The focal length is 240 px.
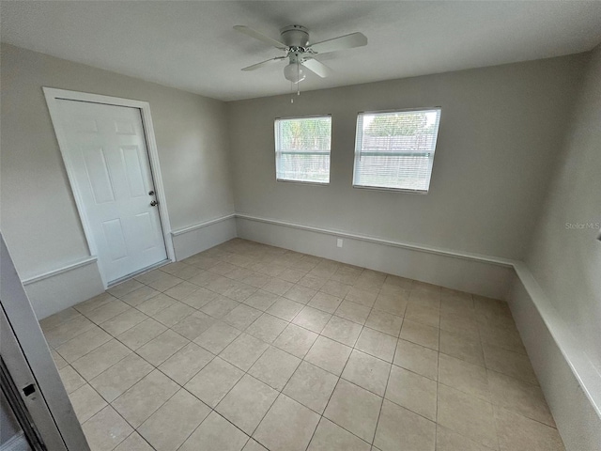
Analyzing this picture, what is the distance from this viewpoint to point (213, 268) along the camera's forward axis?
134 inches

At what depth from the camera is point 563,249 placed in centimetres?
181

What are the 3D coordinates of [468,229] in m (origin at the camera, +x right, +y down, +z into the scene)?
(1.89, 0.05, 2.67)

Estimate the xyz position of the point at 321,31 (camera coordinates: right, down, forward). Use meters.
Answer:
(0.15, -1.38, 1.69)

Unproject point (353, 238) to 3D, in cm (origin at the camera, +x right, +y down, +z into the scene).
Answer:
(75, 18, 337)

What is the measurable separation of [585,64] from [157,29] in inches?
130

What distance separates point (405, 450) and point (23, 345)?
1.79 m

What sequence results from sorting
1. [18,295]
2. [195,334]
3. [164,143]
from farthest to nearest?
1. [164,143]
2. [195,334]
3. [18,295]

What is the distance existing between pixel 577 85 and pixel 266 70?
2736mm

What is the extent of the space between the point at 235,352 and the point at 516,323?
8.69 ft

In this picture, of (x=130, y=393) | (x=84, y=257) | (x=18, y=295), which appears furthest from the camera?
(x=84, y=257)

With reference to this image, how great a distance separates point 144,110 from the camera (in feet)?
9.55

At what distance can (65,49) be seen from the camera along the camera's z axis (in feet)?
6.51

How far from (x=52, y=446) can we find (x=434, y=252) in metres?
3.21

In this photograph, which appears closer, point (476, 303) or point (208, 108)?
point (476, 303)

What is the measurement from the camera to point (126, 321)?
235 centimetres

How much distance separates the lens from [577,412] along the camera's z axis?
50.9 inches

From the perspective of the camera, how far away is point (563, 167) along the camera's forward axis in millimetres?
2014

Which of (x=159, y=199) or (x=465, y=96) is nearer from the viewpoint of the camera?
(x=465, y=96)

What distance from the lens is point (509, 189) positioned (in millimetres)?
2398

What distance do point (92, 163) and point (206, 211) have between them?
5.22 feet

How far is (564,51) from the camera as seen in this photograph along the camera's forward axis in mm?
1905

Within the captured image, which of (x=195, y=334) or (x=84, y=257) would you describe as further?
(x=84, y=257)
